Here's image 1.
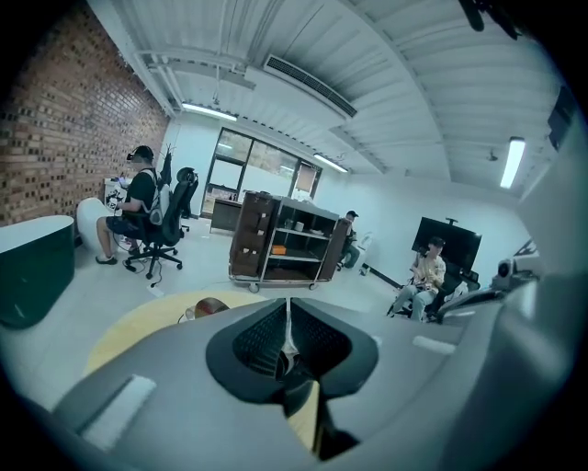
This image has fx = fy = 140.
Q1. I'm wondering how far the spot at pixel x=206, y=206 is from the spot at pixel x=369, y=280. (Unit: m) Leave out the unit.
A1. 4.69

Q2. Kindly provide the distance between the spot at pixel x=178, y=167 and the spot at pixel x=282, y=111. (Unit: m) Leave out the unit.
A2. 2.92

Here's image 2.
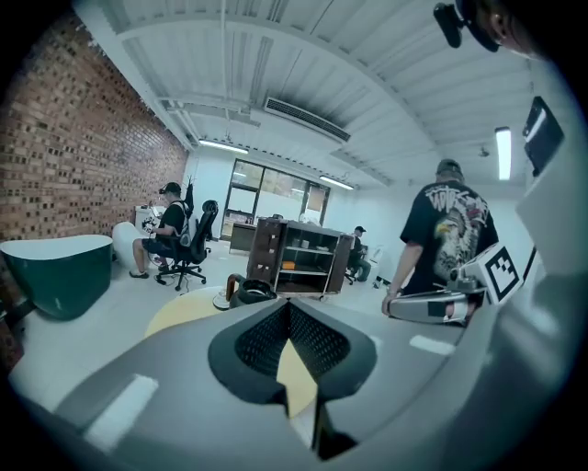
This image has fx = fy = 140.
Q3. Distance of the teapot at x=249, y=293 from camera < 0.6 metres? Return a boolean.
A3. true

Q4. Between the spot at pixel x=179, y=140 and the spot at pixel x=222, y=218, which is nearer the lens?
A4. spot at pixel x=179, y=140

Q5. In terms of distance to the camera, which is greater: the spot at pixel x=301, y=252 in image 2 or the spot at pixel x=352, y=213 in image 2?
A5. spot at pixel x=352, y=213 in image 2

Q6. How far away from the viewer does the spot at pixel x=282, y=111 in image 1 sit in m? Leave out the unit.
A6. 2.43

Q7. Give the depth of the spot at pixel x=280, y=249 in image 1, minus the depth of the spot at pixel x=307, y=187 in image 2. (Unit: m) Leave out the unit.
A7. -3.30

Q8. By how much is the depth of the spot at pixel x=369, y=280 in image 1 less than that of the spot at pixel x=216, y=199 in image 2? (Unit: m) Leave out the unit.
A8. 1.07

